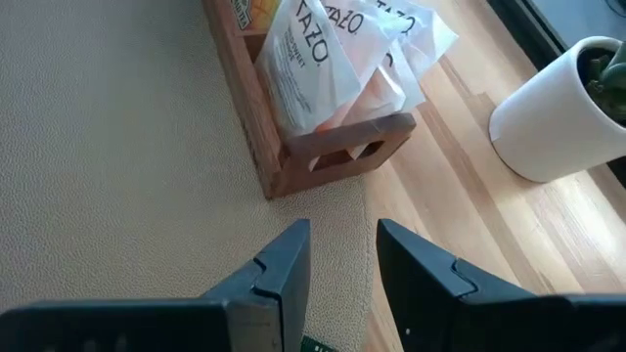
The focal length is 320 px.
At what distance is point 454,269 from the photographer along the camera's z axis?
6.9 centimetres

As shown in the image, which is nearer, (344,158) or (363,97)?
(363,97)

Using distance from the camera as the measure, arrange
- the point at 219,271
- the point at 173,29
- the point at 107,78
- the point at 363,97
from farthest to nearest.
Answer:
1. the point at 173,29
2. the point at 107,78
3. the point at 219,271
4. the point at 363,97

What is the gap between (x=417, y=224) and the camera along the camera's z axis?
0.209 meters

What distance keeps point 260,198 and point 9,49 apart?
18.1 cm

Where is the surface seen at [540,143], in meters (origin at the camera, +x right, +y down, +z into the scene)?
(0.150, -0.023, 0.213)

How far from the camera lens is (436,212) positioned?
0.215 m

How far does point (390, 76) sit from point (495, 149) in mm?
144

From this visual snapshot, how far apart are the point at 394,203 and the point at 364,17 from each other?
11.6cm

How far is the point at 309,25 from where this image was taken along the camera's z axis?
0.151m

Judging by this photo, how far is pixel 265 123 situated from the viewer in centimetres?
15.8

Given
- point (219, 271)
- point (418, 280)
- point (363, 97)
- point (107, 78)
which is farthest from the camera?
point (107, 78)

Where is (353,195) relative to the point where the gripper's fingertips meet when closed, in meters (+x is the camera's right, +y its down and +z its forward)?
(0.012, -0.007, 0.098)

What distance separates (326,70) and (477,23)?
0.757ft

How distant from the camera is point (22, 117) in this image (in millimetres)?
181

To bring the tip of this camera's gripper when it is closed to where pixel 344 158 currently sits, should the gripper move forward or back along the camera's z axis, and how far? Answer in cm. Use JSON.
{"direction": "forward", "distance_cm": 6.6}

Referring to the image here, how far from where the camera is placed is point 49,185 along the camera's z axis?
0.563 ft

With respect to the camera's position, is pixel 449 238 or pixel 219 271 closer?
pixel 219 271

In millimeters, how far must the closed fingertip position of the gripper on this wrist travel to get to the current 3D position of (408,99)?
79

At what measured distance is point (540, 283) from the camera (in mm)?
212

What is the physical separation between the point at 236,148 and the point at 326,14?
97 millimetres

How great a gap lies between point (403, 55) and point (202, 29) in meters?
0.155

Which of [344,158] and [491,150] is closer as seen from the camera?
[344,158]

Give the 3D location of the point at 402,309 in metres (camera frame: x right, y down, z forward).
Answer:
(0.022, 0.035, 0.083)

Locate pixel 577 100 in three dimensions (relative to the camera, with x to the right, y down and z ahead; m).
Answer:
(0.150, -0.045, 0.182)

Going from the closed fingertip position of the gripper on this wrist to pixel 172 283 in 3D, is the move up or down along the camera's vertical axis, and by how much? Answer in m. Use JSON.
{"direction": "down", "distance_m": 0.038}

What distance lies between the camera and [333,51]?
0.142 meters
